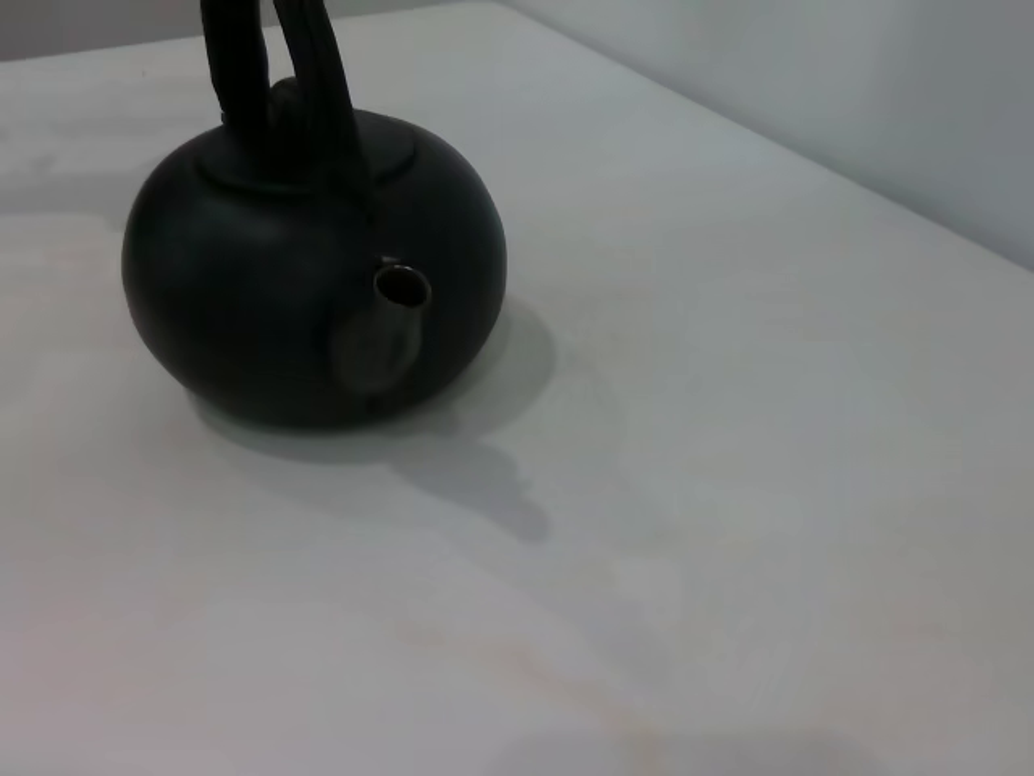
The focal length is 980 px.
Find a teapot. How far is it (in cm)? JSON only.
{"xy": [243, 290], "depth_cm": 30.0}
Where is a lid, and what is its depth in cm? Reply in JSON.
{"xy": [307, 152], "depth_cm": 30.8}
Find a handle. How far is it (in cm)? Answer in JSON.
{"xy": [307, 81], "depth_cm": 28.0}
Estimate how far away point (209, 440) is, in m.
0.343
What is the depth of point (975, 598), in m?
0.283
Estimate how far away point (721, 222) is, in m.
0.477
